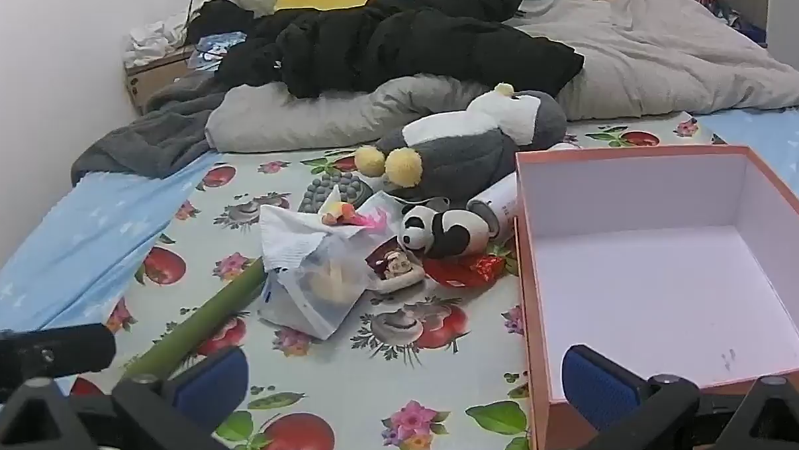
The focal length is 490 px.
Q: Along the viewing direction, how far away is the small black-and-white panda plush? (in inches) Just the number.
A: 22.6
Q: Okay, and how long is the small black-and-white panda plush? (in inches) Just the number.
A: 4.0
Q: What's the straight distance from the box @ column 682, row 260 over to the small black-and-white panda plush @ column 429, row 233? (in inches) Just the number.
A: 12.3
